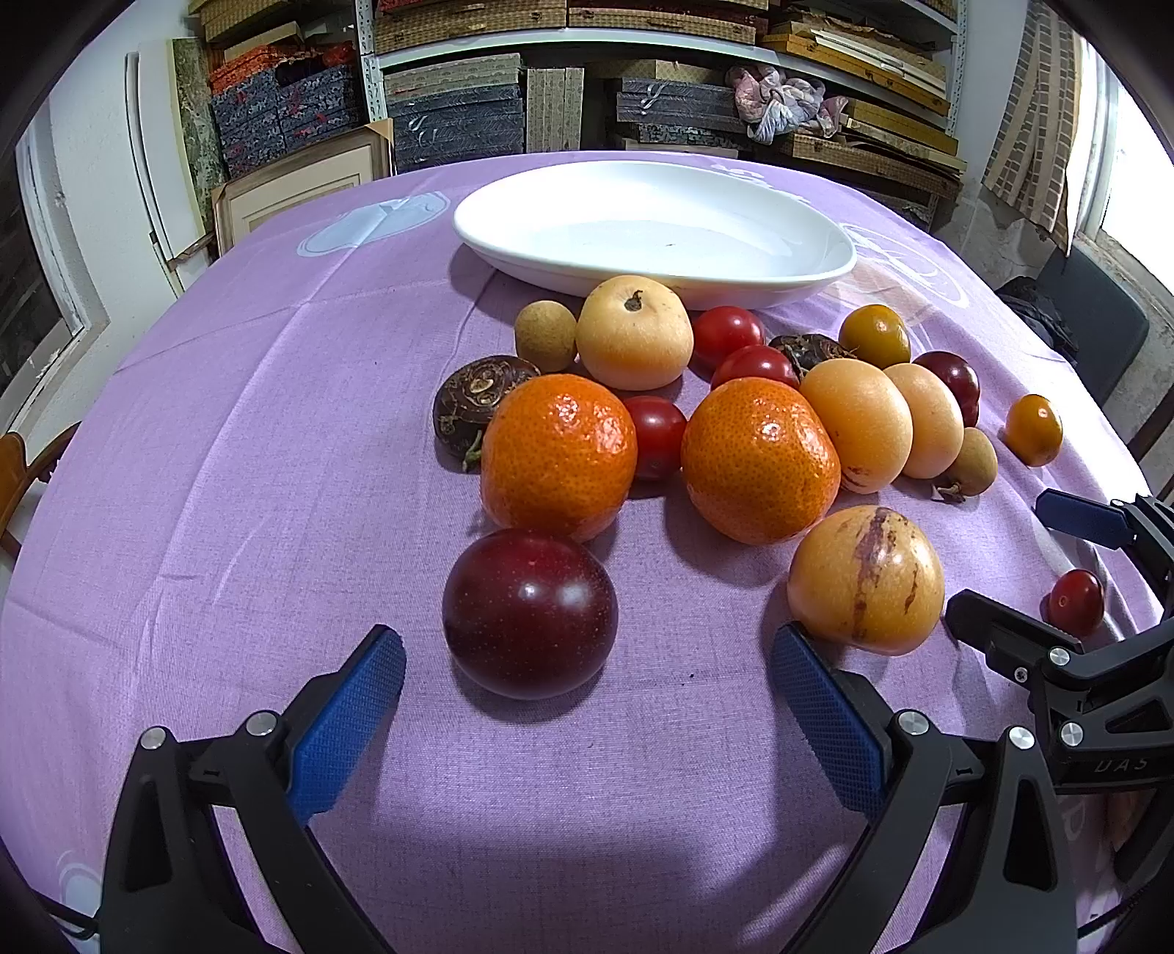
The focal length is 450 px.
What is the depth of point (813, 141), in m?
0.870
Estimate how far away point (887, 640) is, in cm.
8.5
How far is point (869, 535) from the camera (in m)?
0.090
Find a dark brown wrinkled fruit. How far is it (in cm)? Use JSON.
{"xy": [467, 402], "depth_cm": 14.0}
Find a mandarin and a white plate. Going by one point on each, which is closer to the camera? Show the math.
Mandarin: pixel (560, 439), depth ≈ 10.1 cm
White plate: pixel (723, 240), depth ≈ 26.7 cm
Compare the depths: 10.1 < 26.7
Closer to the camera: mandarin
